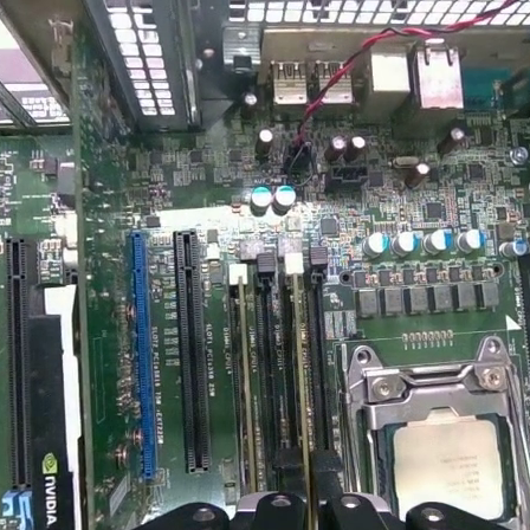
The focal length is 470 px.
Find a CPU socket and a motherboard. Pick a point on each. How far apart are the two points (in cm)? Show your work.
CPU socket: pixel (444, 448), depth ≈ 18.2 cm
Motherboard: pixel (457, 188), depth ≈ 20.0 cm
Gap across the image ≈ 10.6 cm
Depth gap = 20.0 - 18.2 = 1.8 cm
Straight-line distance = sqrt(gap across the image^2 + depth gap^2) = sqrt(10.6^2 + 1.8^2) = 10.8 cm
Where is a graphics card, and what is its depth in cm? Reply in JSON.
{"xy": [46, 473], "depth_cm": 10.8}
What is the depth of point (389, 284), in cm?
19.1
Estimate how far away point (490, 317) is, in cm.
19.6
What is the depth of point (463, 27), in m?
0.162
